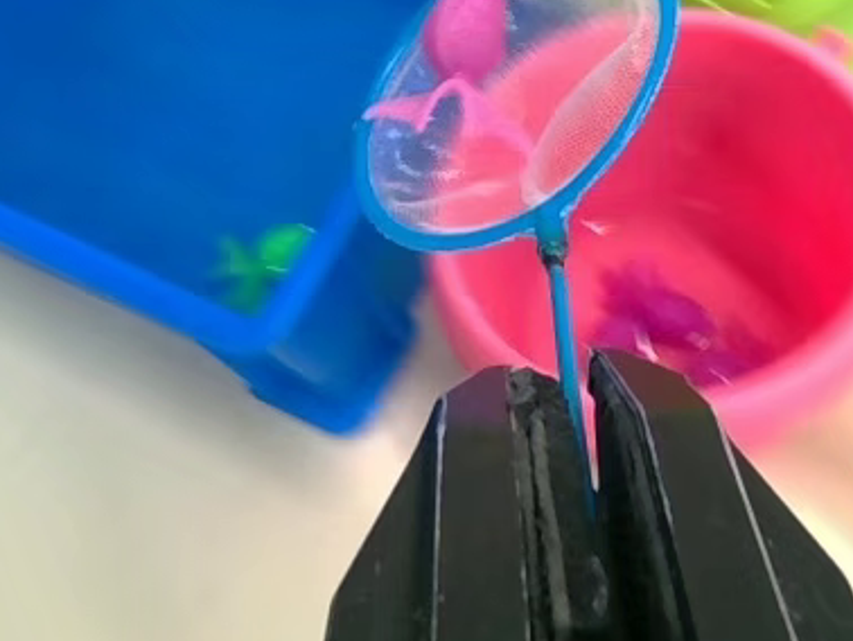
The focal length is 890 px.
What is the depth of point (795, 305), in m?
0.25
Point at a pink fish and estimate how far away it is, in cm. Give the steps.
Location: (465, 28)
Edges: (425, 28), (506, 28)
Size in pixels = 506 − 425 = 81 px
Actual size ≈ 1.7 cm
Distance = focal length × actual size / size in pixels = 890 × 1.7 / 81 = 18.7 cm
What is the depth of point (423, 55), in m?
0.18
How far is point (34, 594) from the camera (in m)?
0.28
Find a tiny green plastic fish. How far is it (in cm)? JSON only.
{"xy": [260, 265], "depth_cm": 30.9}
